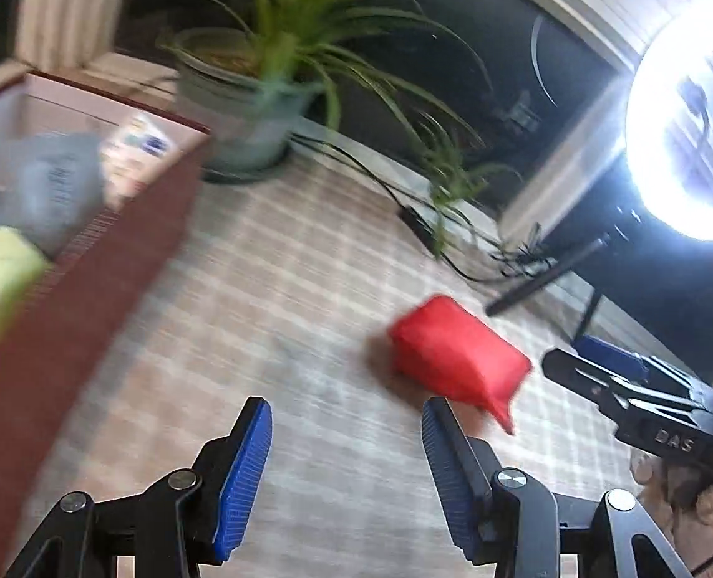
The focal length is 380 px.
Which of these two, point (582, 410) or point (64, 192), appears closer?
point (64, 192)

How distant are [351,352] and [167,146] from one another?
0.197m

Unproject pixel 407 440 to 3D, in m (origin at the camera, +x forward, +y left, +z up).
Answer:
(0.261, -0.037, -0.109)

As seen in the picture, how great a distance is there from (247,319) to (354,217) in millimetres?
190

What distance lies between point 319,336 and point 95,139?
210mm

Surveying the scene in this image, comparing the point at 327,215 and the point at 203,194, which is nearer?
the point at 203,194

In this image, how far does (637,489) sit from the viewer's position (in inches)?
13.46

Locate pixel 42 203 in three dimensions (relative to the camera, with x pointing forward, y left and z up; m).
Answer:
(0.144, 0.160, 0.046)

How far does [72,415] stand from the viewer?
16.5 centimetres

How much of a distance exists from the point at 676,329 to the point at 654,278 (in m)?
0.200

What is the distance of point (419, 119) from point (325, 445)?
35.0 cm

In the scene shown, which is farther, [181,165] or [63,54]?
[63,54]

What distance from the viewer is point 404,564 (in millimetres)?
196

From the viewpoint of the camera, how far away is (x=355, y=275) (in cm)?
34.9

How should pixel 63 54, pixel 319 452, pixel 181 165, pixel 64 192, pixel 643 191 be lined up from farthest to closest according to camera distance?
pixel 63 54 > pixel 643 191 > pixel 319 452 > pixel 181 165 > pixel 64 192

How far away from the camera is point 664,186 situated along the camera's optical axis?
0.280m

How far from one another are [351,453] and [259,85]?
28.2 cm

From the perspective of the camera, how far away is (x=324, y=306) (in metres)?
0.308

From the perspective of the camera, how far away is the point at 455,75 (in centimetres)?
39.8

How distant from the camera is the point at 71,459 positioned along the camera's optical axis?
5.90 inches

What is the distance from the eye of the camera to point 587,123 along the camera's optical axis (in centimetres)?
38.9

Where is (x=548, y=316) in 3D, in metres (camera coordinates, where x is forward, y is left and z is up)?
(0.481, -0.265, -0.035)

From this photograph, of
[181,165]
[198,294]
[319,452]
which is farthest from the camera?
[198,294]
